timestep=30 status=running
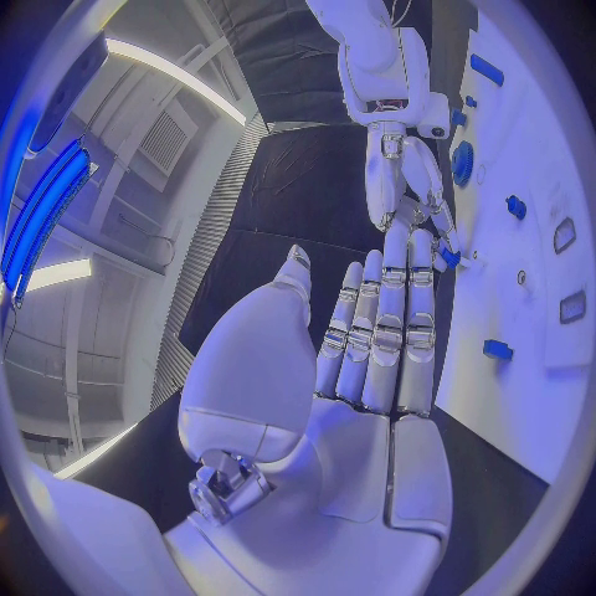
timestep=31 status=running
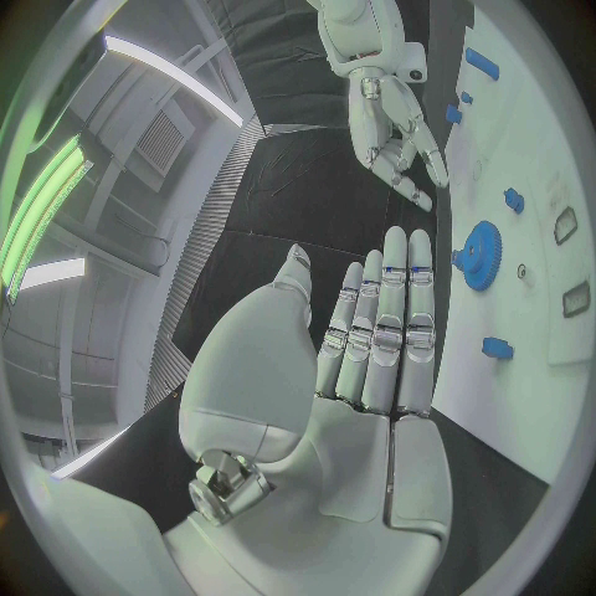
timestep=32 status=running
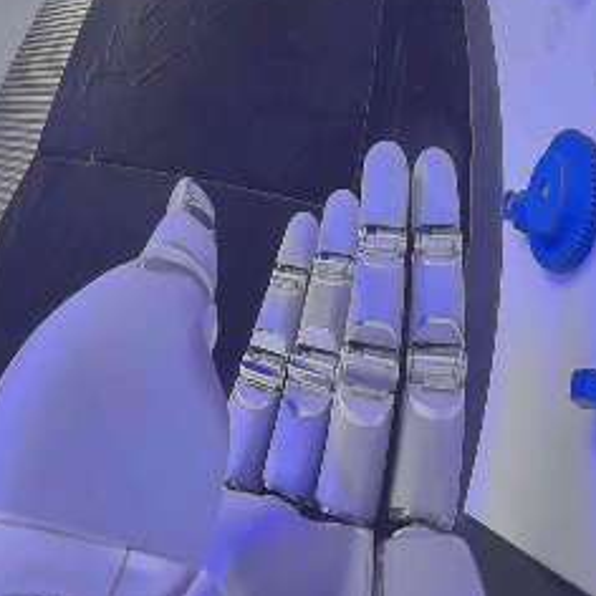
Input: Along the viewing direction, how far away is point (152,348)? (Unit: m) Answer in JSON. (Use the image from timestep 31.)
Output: {"answer_m": 1.21}
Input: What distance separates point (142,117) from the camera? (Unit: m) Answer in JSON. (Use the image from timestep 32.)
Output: {"answer_m": 0.85}
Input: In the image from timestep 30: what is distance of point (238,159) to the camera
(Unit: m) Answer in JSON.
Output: {"answer_m": 1.34}
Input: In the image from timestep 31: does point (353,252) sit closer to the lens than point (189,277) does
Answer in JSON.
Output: {"answer": true}
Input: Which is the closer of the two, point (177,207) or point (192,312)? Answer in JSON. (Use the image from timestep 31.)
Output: {"answer": "point (192,312)"}
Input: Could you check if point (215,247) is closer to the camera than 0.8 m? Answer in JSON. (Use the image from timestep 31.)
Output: {"answer": false}
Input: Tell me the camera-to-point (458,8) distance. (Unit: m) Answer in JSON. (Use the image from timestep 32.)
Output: {"answer_m": 0.82}
